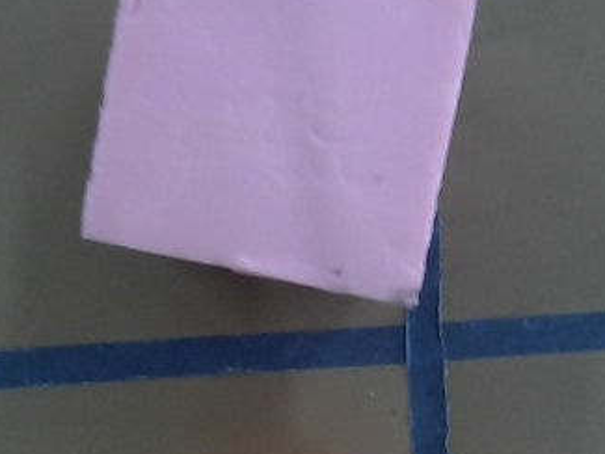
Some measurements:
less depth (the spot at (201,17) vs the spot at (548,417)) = the spot at (201,17)
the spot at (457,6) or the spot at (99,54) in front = the spot at (457,6)
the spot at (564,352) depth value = 21.9cm
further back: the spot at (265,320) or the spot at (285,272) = the spot at (265,320)
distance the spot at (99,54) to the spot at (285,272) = 8.8cm
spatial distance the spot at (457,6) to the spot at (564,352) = 10.3cm
